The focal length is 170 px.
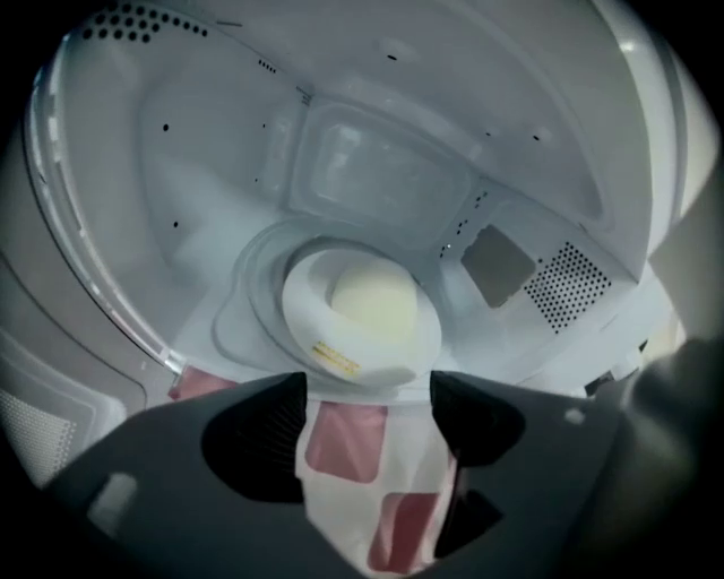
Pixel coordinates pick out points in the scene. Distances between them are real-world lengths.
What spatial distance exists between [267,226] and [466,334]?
289mm

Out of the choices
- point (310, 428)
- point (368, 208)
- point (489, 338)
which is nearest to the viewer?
point (310, 428)

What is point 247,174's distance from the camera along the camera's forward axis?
0.477 feet

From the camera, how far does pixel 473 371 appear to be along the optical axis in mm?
163

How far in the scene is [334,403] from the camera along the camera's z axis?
0.142 metres

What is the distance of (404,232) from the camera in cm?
29.3

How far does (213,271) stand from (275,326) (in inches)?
2.99

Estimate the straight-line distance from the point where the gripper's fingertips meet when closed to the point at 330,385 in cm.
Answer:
4.2

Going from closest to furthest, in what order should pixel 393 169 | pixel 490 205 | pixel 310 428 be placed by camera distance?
pixel 310 428, pixel 490 205, pixel 393 169

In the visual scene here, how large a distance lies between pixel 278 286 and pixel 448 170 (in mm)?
288

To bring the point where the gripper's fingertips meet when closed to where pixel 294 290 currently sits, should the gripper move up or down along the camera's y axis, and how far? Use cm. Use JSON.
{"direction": "up", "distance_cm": 5.3}

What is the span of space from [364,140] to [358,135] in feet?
0.041

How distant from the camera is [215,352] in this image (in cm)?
9.5

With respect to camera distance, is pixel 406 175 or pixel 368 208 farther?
pixel 368 208

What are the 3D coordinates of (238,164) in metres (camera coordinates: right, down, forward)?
(-0.126, -0.124, 0.123)

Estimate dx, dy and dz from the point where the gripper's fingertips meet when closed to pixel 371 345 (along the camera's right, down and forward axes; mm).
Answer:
(-3, -7, 28)

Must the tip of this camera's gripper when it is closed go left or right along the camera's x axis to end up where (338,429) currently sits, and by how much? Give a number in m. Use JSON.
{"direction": "left", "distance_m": 0.032}

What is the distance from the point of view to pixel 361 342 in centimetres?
13.7

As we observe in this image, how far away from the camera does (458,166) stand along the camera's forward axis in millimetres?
212

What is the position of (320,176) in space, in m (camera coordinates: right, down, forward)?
(-0.070, -0.176, 0.234)

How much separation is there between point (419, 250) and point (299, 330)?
25.6 cm

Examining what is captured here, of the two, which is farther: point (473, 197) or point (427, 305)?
point (473, 197)

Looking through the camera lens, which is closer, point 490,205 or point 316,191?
point 490,205

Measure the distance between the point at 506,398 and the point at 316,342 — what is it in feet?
0.392

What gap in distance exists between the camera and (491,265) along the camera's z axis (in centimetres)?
18.5

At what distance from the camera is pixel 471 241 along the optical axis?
8.88 inches

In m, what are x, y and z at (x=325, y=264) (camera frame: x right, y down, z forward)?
(-0.042, -0.027, 0.175)
